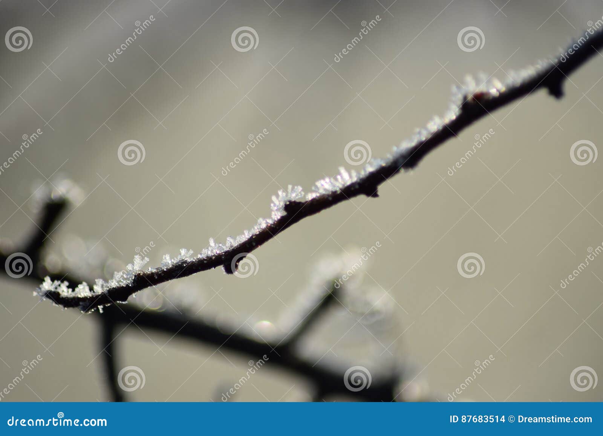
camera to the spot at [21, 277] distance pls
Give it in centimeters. 9.5
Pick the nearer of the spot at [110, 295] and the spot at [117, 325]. spot at [110, 295]
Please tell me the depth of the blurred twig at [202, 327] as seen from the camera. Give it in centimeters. 10.8
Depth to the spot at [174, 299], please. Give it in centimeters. 11.3
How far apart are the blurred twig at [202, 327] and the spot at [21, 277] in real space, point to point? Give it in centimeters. 3.8
